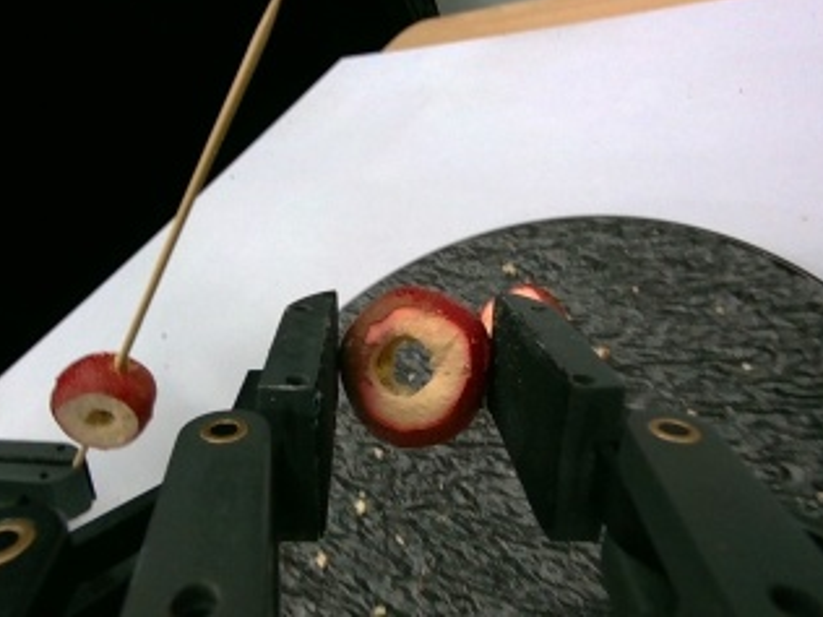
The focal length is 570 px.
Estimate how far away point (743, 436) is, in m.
0.144
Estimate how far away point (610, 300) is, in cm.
19.1
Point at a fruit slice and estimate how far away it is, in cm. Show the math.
Location: (412, 321)
Endpoints: (342, 367), (485, 367)
Size in the image = 485 - 342 = 143 px
True size: about 2.2 cm
Depth = focal length * true size / size in the image = 570 * 2.2 / 143 = 8.8 cm
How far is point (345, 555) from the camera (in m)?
0.181
